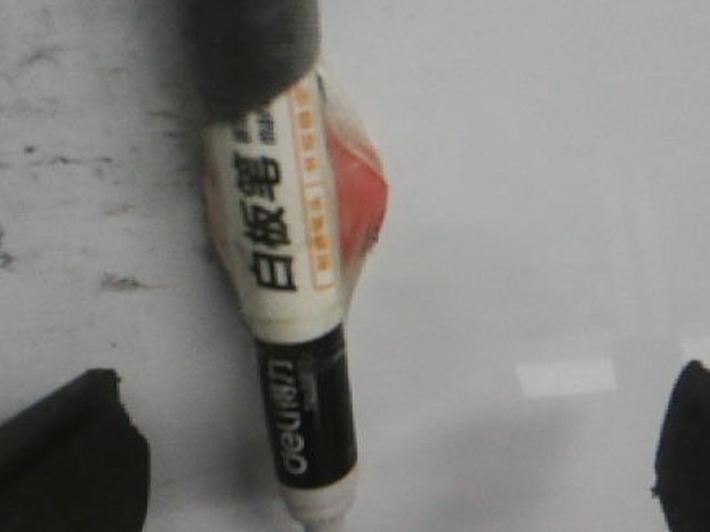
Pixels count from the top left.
[request] How far away does the spot at <133, 54> sit from the point where this was shot?
A) 5.1 inches
B) 2.6 inches
[reply] A)
[request] What's the depth to the marker at <295, 306>?
A) 4.7 inches
B) 2.4 inches
[reply] A)
[request] The spot at <59, 332> is how far from the camera?
A) 5.9 inches
B) 9.3 inches
C) 14.6 inches
[reply] A)
[request] what depth is the spot at <120, 280> at
A) 0.6 inches
B) 2.7 inches
C) 5.8 inches
D) 1.3 inches
[reply] C)
[request] What's the range from the camera to the spot at <55, 287>?
A) 3.7 inches
B) 5.8 inches
C) 2.4 inches
D) 9.0 inches
[reply] B)
[request] Give me the difference in range between the spot at <515, 456> and the spot at <597, 141>, the first being farther.
A) 1.2 inches
B) 0.6 inches
C) 0.3 inches
[reply] A)
[request] 1.7 inches: is the spot at <278, 144> farther than that from the camera?
A) No
B) Yes
[reply] B)
